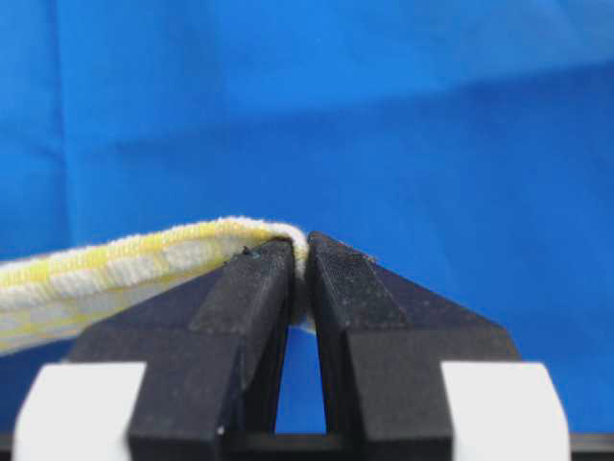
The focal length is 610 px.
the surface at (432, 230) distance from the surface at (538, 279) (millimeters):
50
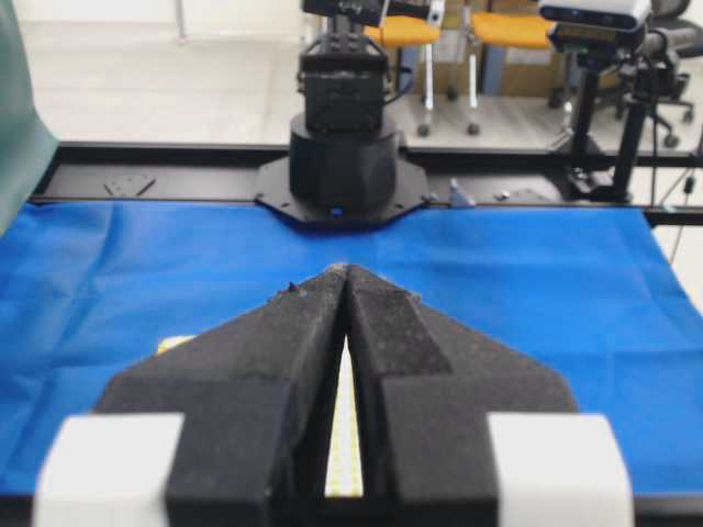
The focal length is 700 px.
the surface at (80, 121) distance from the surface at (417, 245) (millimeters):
2811
